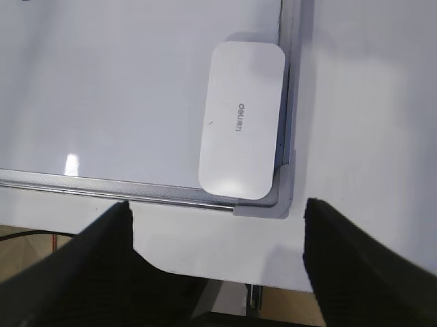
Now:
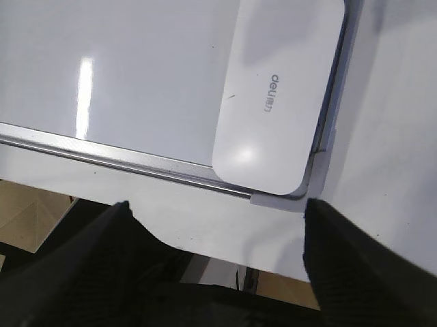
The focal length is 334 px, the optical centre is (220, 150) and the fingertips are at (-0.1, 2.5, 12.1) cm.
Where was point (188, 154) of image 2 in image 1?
[178, 180]
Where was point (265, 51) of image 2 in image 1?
[232, 87]
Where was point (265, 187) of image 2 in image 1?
[243, 194]
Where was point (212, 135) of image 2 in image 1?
[196, 161]
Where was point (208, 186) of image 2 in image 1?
[195, 204]
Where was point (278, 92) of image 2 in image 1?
[245, 116]
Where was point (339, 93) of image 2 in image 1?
[292, 121]
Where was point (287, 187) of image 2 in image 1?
[261, 190]
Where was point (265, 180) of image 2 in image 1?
[242, 189]
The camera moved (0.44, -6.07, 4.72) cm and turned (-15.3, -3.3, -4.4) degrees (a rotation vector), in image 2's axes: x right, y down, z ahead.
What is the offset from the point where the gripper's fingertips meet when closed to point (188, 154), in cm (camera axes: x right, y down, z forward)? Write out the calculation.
Match in image 1: (178, 180)
Lens distortion: small
Without the rotation = (178, 180) rotated by (15.3, 3.3, 4.4) degrees = (198, 88)
Parallax in y = 88 − 154 = -66 px
Pixels from centre = 88 − 150 = -62 px
Depth = (focal length × move down − pixels from centre × move ahead) ÷ parallax = (334 × (-6.07) − (-62) × 4.72) ÷ (-66) = (-2027.38 − (-292.64)) ÷ (-66) = -1734.74 ÷ (-66) = 26.3 cm
Right of the camera = (x − centre x) × depth ÷ focal length = (188 − 220) × 26.3 ÷ 334 = -2.5 cm
Down from the camera = (y − centre y) × depth ÷ focal length = (154 − 150) × 26.3 ÷ 334 = 0.3 cm
From the fingertips = (right, down, depth) − fingertips = (-2.5, 0.3, 26.3) − (-0.1, 2.5, 12.1) = (-2.4, -2.2, 14.2) cm
Is that point where the fingertips would close? no
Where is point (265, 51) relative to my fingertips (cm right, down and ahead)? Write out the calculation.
Match in image 1: (232, 87)
Lens distortion: small
Without the rotation = (232, 87) rotated by (15.3, 3.3, 4.4) degrees = (262, -11)
Parallax in y = -11 − 51 = -62 px
Pixels from centre = -11 − 150 = -161 px
Depth = (focal length × move down − pixels from centre × move ahead) ÷ parallax = (334 × (-6.07) − (-161) × 4.72) ÷ (-62) = (-2027.38 − (-759.92)) ÷ (-62) = -1267.46 ÷ (-62) = 20.4 cm
Right of the camera = (x − centre x) × depth ÷ focal length = (265 − 220) × 20.4 ÷ 334 = 2.7 cm
Down from the camera = (y − centre y) × depth ÷ focal length = (51 − 150) × 20.4 ÷ 334 = -6.0 cm
From the fingertips = (right, down, depth) − fingertips = (2.7, -6.0, 20.4) − (-0.1, 2.5, 12.1) = (2.8, -8.5, 8.3) cm
Is that point where the fingertips would close? no
